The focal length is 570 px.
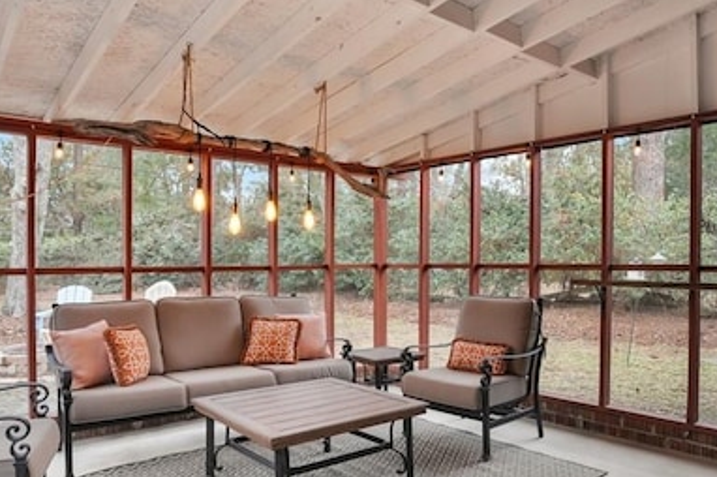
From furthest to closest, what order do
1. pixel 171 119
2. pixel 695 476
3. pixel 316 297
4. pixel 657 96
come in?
pixel 316 297 > pixel 171 119 > pixel 657 96 > pixel 695 476

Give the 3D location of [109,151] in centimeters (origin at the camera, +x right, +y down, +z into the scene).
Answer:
(-227, -79, 553)

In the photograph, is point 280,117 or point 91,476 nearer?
point 91,476

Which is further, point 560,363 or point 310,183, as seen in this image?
point 310,183

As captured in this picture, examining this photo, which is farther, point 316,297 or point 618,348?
point 316,297

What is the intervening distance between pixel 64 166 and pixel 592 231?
4.71 m

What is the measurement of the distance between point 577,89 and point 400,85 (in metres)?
1.59

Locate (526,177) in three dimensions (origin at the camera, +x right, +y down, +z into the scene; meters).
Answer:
(1.67, -0.59, 5.57)

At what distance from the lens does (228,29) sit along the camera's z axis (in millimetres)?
4183

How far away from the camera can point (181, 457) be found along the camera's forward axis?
4.31 meters

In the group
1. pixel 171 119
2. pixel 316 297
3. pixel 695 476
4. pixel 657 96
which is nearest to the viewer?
pixel 695 476

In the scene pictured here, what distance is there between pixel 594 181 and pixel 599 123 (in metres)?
0.50

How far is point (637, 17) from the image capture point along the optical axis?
4.12 m

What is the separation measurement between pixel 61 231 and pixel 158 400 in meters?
1.93

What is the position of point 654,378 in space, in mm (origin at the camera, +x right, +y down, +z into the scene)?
(2462, 1164, 4535)

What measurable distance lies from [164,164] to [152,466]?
2.92 m

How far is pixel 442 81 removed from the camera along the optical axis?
16.3 ft

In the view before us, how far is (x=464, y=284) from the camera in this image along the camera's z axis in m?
6.17

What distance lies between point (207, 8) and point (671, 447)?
4.63 meters

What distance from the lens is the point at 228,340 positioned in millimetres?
5324

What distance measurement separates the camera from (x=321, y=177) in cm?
677

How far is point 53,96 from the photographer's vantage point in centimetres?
490

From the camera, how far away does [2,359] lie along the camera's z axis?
5.07 metres
